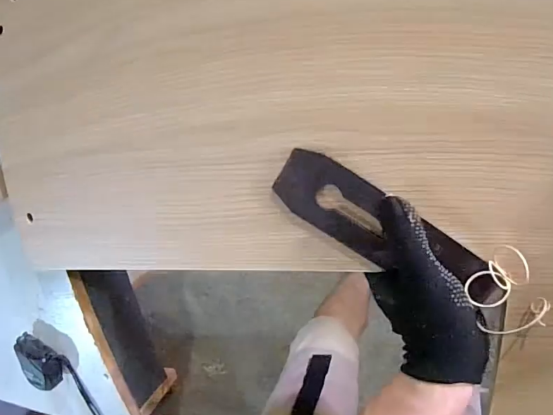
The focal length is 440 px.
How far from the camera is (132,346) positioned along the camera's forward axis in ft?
1.701

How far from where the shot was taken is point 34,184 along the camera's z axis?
1.307 feet

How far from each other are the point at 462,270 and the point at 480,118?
110 millimetres

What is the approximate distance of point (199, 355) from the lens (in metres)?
1.475

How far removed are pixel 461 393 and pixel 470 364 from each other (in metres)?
0.023

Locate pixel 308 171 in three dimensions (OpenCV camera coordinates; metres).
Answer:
(0.022, -0.025, 0.308)

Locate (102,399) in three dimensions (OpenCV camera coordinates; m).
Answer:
(-0.241, 0.236, 0.502)

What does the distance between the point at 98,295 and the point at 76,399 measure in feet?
0.576

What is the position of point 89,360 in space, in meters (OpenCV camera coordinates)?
(-0.243, 0.176, 0.486)

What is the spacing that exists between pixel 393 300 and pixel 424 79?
0.515ft

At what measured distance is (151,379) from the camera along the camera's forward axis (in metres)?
0.546

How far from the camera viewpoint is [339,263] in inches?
12.79

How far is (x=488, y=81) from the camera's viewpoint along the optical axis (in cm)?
25.0

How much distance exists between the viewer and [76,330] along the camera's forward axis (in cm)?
47.6

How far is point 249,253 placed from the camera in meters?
0.349

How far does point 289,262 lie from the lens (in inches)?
13.41

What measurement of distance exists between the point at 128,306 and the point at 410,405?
1.251 ft
